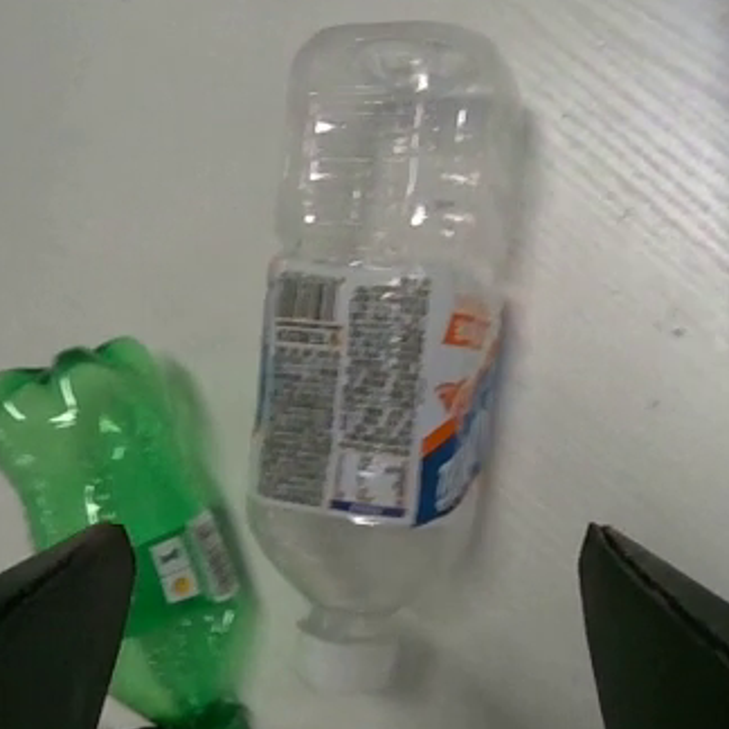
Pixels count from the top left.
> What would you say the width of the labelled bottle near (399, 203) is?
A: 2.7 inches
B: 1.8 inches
A
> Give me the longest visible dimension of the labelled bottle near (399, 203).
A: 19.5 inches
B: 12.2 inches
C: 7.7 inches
C
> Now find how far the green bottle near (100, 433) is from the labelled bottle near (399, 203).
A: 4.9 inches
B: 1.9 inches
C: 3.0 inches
A
